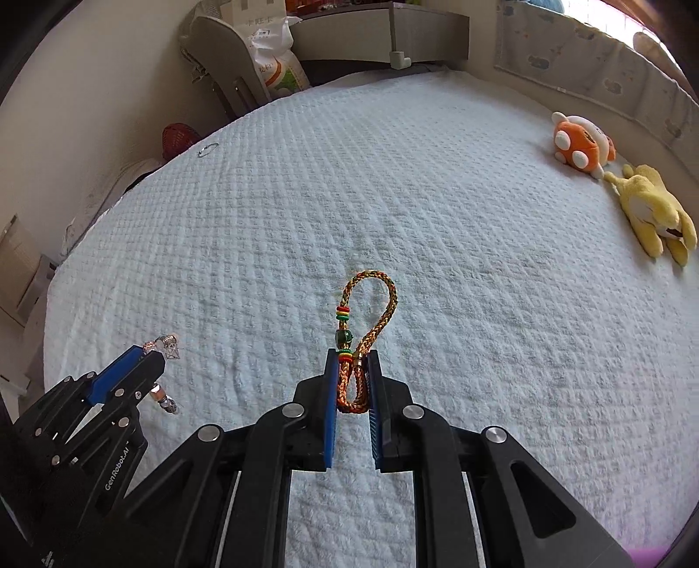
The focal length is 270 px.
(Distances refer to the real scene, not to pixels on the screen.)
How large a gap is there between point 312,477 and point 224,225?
316 mm

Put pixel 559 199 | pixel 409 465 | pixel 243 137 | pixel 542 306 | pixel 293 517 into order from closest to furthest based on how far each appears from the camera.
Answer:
pixel 409 465 → pixel 293 517 → pixel 542 306 → pixel 559 199 → pixel 243 137

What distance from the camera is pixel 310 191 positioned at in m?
0.336

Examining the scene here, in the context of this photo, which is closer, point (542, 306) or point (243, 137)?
point (542, 306)

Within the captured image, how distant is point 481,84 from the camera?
59.1cm

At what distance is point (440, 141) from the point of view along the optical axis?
1.261 feet

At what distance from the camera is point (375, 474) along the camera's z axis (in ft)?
0.556

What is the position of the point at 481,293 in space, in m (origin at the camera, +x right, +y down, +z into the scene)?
(0.125, -0.005, 0.238)

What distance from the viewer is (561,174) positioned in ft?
1.083

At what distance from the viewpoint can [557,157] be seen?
0.359 meters

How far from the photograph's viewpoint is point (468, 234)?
0.275 metres

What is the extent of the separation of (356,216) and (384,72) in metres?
0.704

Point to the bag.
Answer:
(273, 61)

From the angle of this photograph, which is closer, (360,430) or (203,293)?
(360,430)

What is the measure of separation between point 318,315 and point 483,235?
0.201 meters

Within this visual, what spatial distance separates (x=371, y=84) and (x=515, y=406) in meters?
0.786

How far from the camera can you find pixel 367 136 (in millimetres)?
400

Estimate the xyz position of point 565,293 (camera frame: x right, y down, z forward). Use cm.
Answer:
(23.4, -0.5, 22.6)
